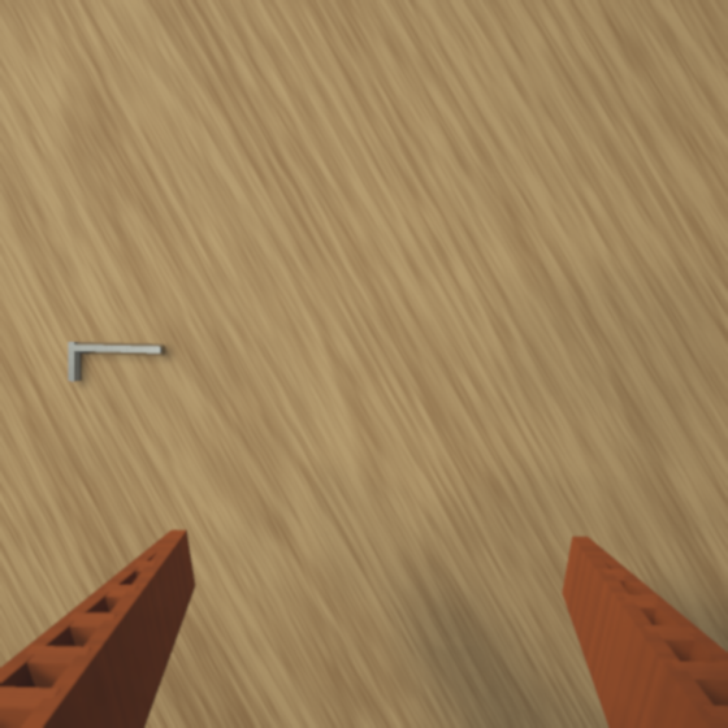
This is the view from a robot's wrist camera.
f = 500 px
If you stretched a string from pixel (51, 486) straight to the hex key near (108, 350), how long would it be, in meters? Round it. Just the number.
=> 0.07
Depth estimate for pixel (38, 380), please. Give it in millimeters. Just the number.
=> 210
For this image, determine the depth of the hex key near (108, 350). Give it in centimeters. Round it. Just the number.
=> 20
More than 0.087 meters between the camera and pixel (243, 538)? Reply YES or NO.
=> YES.
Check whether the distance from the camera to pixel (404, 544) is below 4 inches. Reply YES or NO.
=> NO.
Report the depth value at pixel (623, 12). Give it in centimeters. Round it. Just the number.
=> 17
